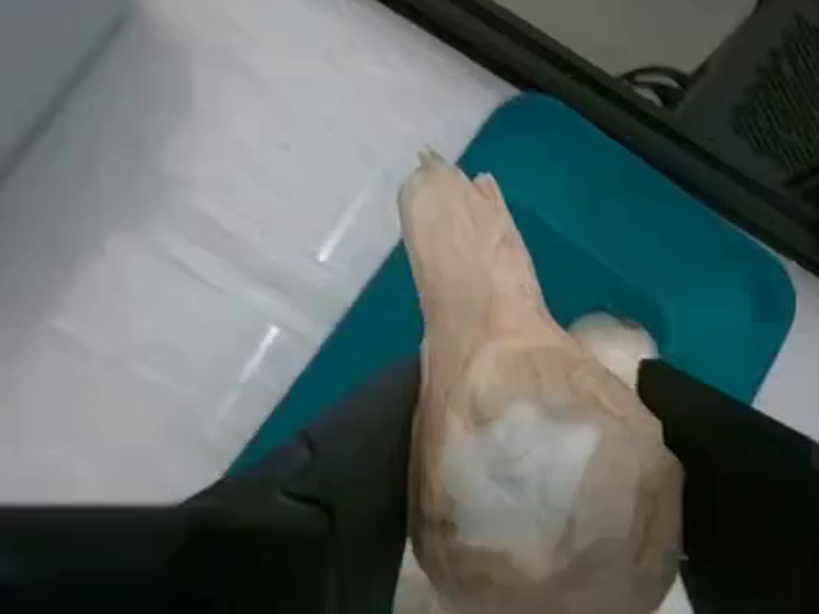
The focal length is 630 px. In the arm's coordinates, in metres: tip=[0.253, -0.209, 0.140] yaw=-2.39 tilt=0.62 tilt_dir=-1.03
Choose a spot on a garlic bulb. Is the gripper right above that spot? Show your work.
Garlic bulb: at (503, 405)
Spot straight below the gripper: (537, 378)
Error right in the picture ≈ -0.011 m
Error up in the picture ≈ -0.006 m
Picture right, in the arm's axes = (cos(yaw), sin(yaw)) = (cos(-2.39), sin(-2.39)) = (-0.731, -0.683)
Picture up, in the arm's axes = (-sin(yaw), cos(yaw)) = (0.683, -0.731)
Move = error right * picture right + error up * picture up = -0.011 * (-0.731, -0.683) + (-0.006) * (0.683, -0.731) = (0.004, 0.012) m
New position = tip + move = (0.253, -0.209) + (0.004, 0.012) = (0.257, -0.197) m
Distance to move = sqrt(0.004^2 + 0.012^2) = 0.013 m
Lined up (within 0.02 m)? 0.013 < 0.02, so yes
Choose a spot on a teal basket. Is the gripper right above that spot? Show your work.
Teal basket: at (704, 269)
Spot straight below the gripper: (537, 378)
Error right in the picture ≈ 0.097 m
Error up in the picture ≈ 0.053 m
Picture right, in the arm's axes = (cos(yaw), sin(yaw)) = (cos(-2.39), sin(-2.39)) = (-0.731, -0.683)
Picture up, in the arm's axes = (-sin(yaw), cos(yaw)) = (0.683, -0.731)
Move = error right * picture right + error up * picture up = 0.097 * (-0.731, -0.683) + 0.053 * (0.683, -0.731) = (-0.035, -0.105) m
New position = tip + move = (0.253, -0.209) + (-0.035, -0.105) = (0.218, -0.314) m
Distance to move = sqrt((-0.035)^2 + (-0.105)^2) = 0.111 m
Lined up (within 0.02 m)? 0.111 >= 0.02, so no
